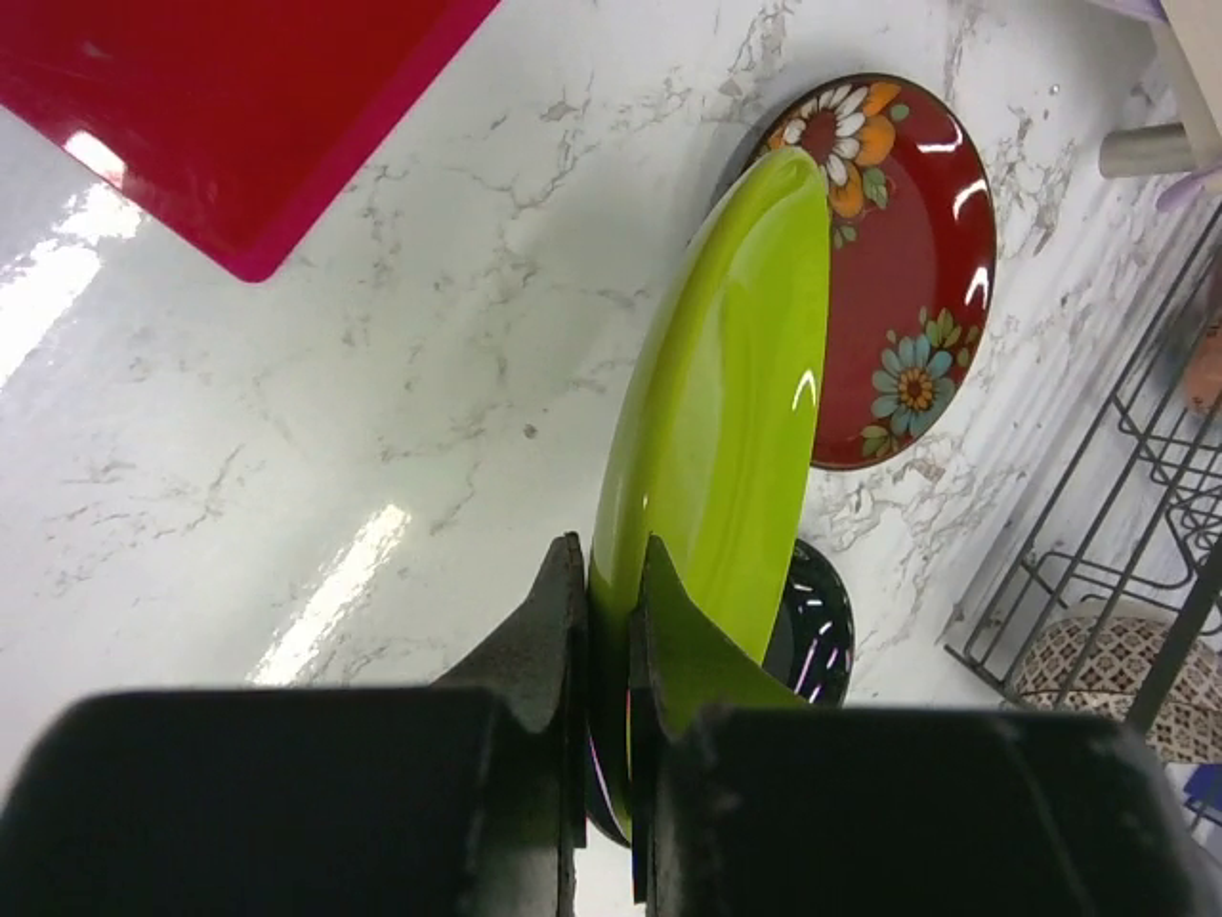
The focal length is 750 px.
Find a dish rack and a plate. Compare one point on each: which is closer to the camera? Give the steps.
Dish rack: at (1127, 530), depth ≈ 50.1 cm
Plate: at (913, 230), depth ≈ 33.1 cm
Comparison: 33.1 < 50.1
Answer: plate
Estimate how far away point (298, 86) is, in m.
0.210
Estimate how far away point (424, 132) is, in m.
0.230
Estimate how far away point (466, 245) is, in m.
0.244
